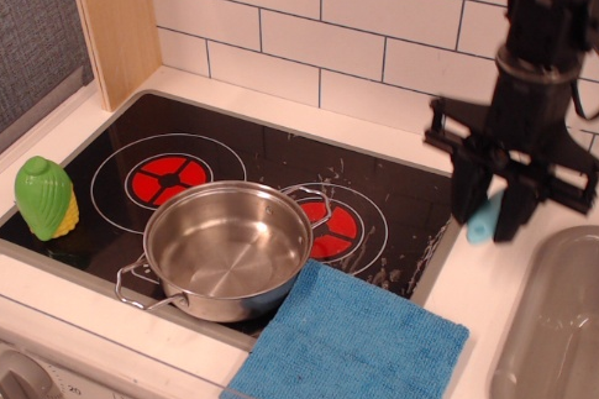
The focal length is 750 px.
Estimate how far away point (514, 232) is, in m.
0.42
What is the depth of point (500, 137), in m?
0.40
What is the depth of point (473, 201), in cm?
44.3
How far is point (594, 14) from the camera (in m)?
0.34
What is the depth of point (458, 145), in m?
0.42
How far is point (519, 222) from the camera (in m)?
0.42
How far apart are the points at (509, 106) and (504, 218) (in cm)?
6.7
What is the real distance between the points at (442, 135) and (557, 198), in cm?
7.3
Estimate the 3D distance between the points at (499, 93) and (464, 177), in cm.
5.6
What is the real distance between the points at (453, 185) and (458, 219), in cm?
2.3
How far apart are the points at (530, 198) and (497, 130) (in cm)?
4.1
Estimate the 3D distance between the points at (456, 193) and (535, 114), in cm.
7.2
